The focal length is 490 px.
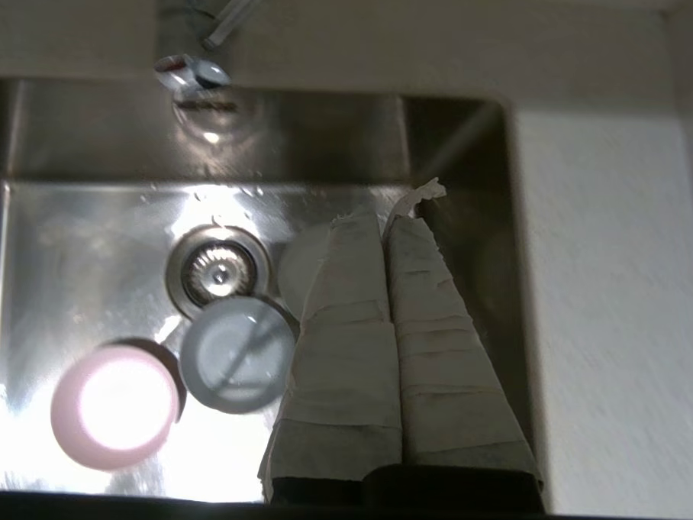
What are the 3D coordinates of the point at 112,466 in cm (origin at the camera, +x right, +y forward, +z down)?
(-23.6, 48.6, 20.7)

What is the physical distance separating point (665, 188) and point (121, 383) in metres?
0.548

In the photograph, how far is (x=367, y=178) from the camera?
1.909 ft

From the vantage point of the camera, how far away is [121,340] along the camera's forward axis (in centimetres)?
53.0

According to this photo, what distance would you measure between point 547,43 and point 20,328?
0.588 metres

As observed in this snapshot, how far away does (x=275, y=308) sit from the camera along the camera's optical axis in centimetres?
55.7

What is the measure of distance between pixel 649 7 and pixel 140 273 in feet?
1.862

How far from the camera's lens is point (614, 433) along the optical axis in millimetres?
378

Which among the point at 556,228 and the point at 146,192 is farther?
the point at 146,192

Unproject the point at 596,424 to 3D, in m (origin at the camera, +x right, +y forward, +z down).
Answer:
(0.189, 0.377, 0.125)

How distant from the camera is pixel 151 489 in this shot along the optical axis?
1.680 feet

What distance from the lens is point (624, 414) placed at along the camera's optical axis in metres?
0.382

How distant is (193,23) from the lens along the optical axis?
29.5cm

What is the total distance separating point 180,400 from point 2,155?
11.95 inches

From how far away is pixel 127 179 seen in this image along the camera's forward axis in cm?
54.3

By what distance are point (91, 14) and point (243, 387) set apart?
1.240 ft

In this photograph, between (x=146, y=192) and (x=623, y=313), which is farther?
(x=146, y=192)

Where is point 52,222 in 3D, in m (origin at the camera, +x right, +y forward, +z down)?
(-0.326, 0.533, -0.041)

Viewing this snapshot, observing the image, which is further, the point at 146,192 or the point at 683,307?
the point at 146,192

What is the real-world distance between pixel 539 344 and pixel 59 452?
1.570ft

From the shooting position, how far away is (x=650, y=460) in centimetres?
37.9
